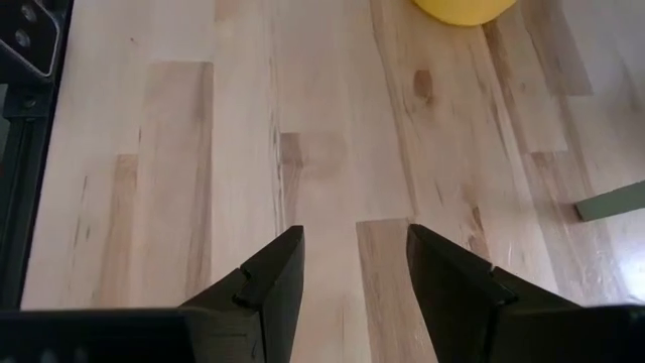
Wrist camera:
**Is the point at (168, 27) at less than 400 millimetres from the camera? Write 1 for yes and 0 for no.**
1

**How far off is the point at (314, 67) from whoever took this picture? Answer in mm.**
Somewhere near 244 millimetres.

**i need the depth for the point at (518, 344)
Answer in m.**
Its depth is about 0.053 metres.

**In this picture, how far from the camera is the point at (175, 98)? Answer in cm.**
That's 22.2 centimetres.

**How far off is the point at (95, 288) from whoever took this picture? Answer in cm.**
Approximately 17.8 centimetres.

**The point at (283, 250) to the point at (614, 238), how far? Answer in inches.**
That's roughly 10.2 inches.

